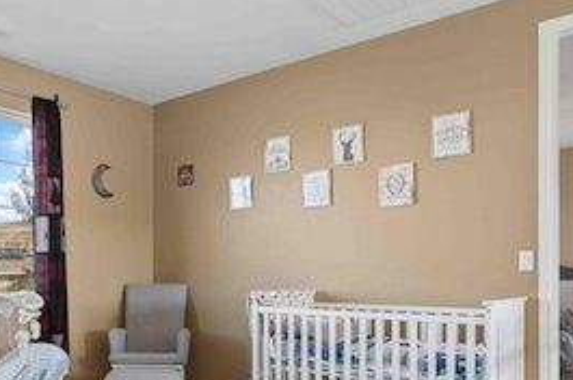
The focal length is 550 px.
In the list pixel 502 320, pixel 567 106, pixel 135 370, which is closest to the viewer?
pixel 502 320

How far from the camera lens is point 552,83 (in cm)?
343

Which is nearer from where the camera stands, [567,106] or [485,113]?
[485,113]

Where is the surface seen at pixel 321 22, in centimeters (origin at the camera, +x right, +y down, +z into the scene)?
(16, -99, 369)

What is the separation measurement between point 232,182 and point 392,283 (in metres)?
1.49

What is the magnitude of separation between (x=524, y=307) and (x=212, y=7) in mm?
2394

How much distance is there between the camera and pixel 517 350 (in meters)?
3.19

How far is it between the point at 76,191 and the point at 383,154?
2.27m

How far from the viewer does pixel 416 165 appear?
3.74 m

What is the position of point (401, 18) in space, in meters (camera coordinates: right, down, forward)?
(0.62, -0.99, 3.73)

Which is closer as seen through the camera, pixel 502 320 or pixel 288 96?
pixel 502 320

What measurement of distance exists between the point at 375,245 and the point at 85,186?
2239 mm

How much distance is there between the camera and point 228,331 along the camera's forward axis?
14.3 ft

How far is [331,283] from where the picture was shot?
155 inches

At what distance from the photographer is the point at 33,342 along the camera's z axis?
323cm

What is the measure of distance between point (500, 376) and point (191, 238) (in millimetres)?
2591

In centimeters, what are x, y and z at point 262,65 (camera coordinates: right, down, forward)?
(-23, -89, 435)

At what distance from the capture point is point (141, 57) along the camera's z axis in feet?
13.0

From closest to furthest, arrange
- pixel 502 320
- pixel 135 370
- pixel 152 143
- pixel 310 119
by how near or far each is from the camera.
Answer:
pixel 502 320, pixel 135 370, pixel 310 119, pixel 152 143

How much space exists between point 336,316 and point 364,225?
87cm

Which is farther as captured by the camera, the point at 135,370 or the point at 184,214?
the point at 184,214

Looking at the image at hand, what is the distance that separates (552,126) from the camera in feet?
11.1

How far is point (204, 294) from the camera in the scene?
4.54 m
